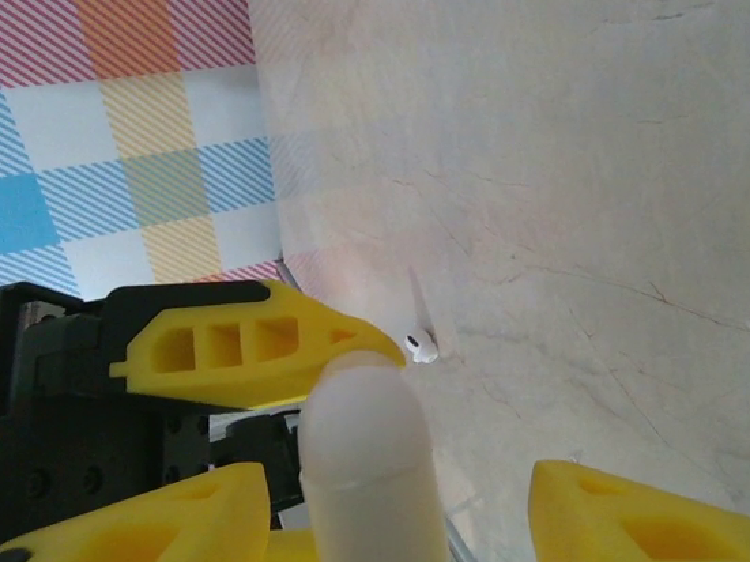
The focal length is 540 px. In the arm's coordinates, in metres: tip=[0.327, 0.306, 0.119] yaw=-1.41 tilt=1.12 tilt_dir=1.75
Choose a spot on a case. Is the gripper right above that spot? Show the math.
Case: pixel (368, 489)
Spot straight below the gripper: (396, 489)
Offset right in the image ~ 0.000 m
Offset up in the image ~ 0.003 m
Image right, in the arm's axes = (cos(yaw), sin(yaw)) = (cos(-1.41), sin(-1.41)) = (0.160, -0.987)
Image up, in the arm's axes = (-sin(yaw), cos(yaw)) = (0.987, 0.160)
Move = offset right * image right + offset up * image up = 0.000 * (0.160, -0.987) + 0.003 * (0.987, 0.160) = (0.003, 0.000) m
New position = tip + move = (0.327, 0.306) + (0.003, 0.000) = (0.330, 0.306) m
Distance to move = sqrt(0.003**2 + 0.000**2) = 0.003 m
Lined up (within 0.02 m)? 0.003 < 0.02, so yes
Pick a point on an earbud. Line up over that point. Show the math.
Earbud: pixel (424, 349)
Spot straight below the gripper: (396, 489)
Offset right in the image ~ -0.176 m (measured parallel to the ground, though from here the point appears right of the landing spot)
Offset up in the image ~ -0.108 m (measured parallel to the ground, though from here the point appears above the landing spot)
Image right, in the arm's axes = (cos(yaw), sin(yaw)) = (cos(-1.41), sin(-1.41)) = (0.160, -0.987)
Image up, in the arm's axes = (-sin(yaw), cos(yaw)) = (0.987, 0.160)
Move = offset right * image right + offset up * image up = -0.176 * (0.160, -0.987) + (-0.108) * (0.987, 0.160) = (-0.135, 0.156) m
New position = tip + move = (0.327, 0.306) + (-0.135, 0.156) = (0.192, 0.462) m
Distance to move = sqrt((-0.135)**2 + 0.156**2) = 0.206 m
Lined up to begin with (within 0.02 m)? 0.206 >= 0.02, so no
